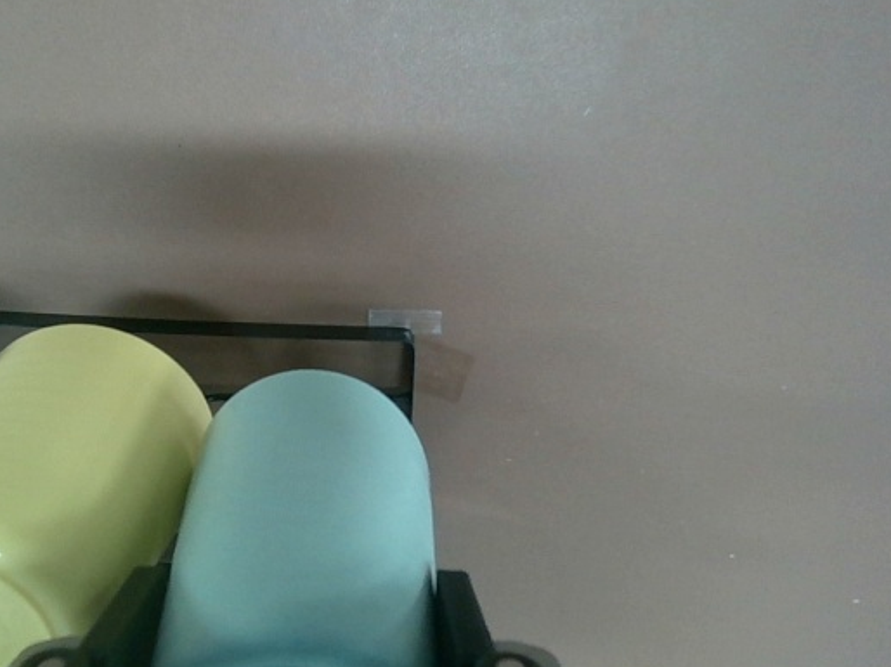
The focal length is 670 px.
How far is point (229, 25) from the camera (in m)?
0.241
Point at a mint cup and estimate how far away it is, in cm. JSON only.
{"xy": [302, 582], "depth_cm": 12.7}
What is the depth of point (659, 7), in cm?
23.4
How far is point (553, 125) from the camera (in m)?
0.250
